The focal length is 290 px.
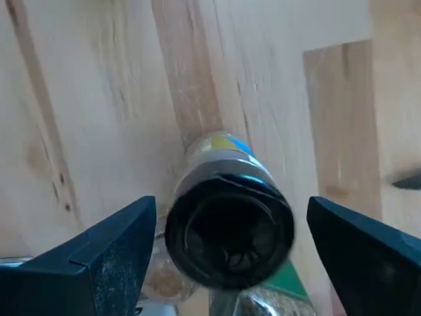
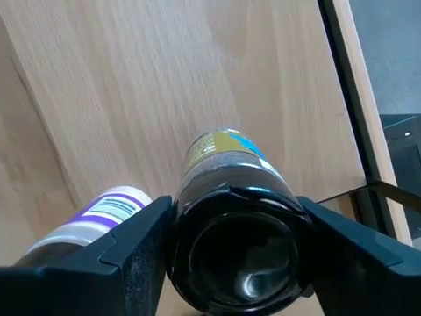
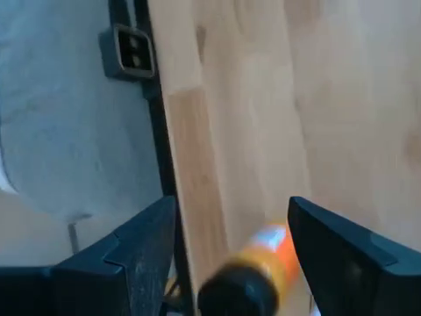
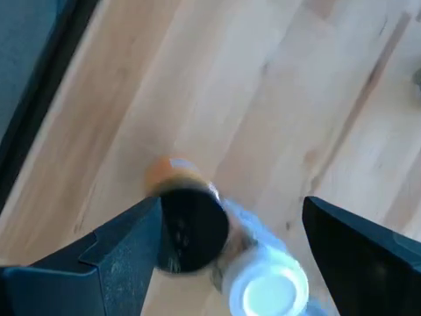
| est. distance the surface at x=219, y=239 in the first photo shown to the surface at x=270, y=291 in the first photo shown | 0.06 m |
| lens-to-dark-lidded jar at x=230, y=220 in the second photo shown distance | 0.08 m |
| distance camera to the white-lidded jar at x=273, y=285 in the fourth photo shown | 0.15 m |
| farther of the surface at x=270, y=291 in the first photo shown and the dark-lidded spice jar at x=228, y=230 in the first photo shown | the surface at x=270, y=291 in the first photo shown |
